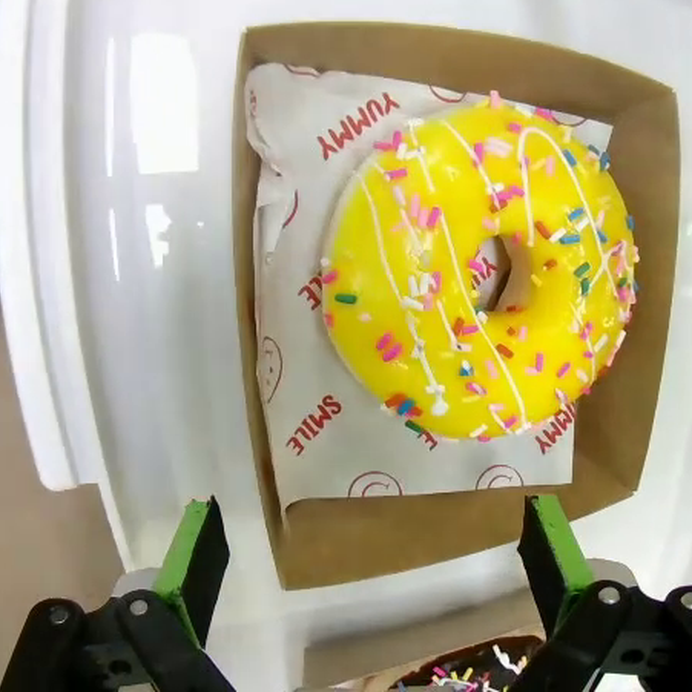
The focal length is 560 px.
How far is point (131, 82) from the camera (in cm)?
12.9
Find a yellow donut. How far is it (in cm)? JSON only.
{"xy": [494, 169], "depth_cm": 13.9}
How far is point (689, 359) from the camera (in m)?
0.219
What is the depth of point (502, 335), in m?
0.149
